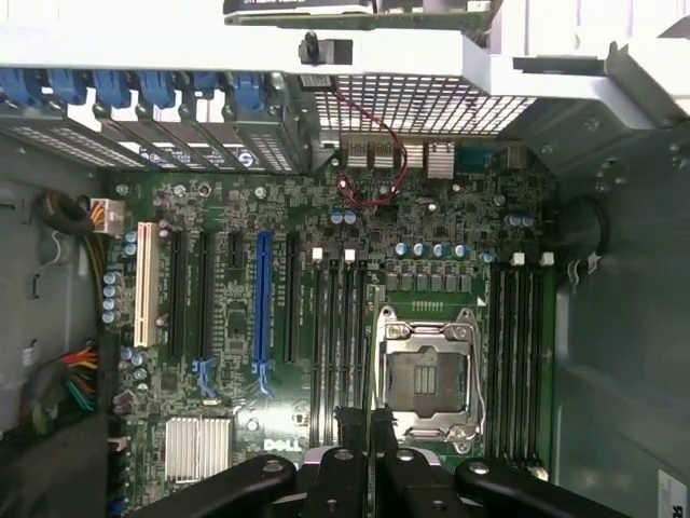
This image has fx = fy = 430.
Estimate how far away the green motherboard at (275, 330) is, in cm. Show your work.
Real size ~ 30.8 cm
Edges: (118, 341), (551, 311)
Size in the image = sqrt((551 - 118)**2 + (341 - 311)**2) = 434 px
Distance = focal length * real size / size in the image = 430 * 30.8 / 434 = 30.5 cm
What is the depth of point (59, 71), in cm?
18.0
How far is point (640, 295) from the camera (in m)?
0.213
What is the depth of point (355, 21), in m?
0.247
